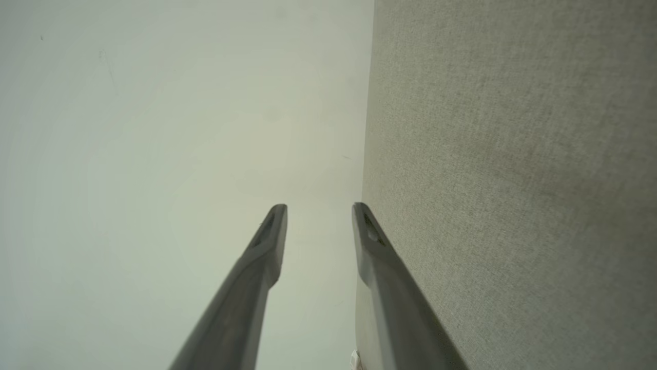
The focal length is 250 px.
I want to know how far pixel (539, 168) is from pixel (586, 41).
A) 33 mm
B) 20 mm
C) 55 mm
C

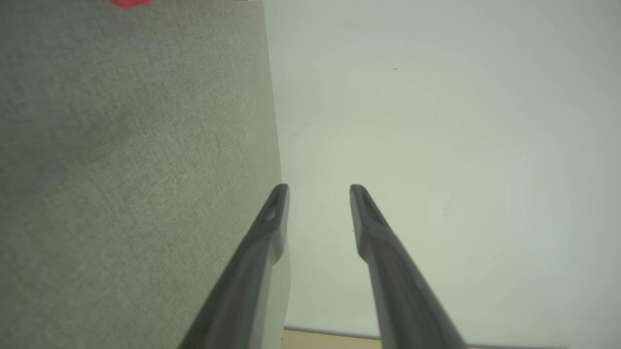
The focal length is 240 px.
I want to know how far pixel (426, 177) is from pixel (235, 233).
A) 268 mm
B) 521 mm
B

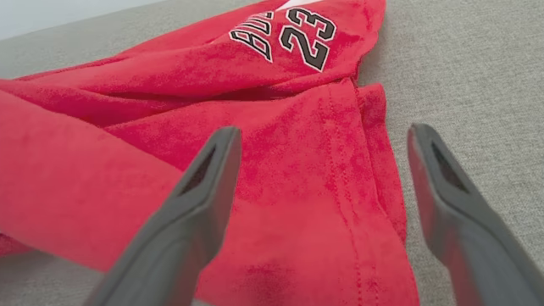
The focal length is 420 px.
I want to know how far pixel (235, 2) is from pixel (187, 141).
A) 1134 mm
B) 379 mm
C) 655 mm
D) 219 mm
D

